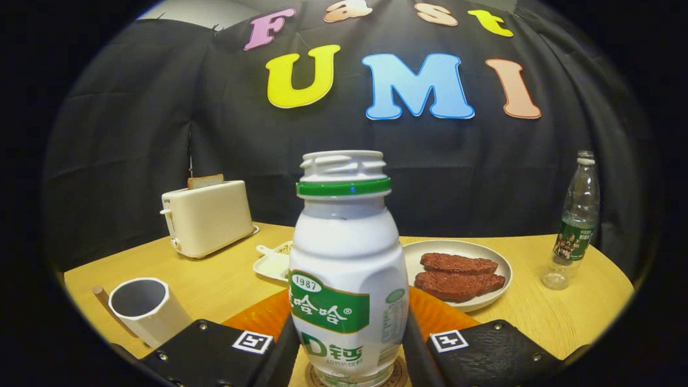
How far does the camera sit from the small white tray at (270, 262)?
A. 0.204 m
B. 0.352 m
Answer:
B
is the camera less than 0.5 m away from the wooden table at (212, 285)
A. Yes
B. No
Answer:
A
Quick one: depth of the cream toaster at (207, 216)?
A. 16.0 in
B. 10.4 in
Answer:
A
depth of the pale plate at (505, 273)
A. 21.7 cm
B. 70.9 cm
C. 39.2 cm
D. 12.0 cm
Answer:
A
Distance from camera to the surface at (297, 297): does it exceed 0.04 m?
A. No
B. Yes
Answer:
B
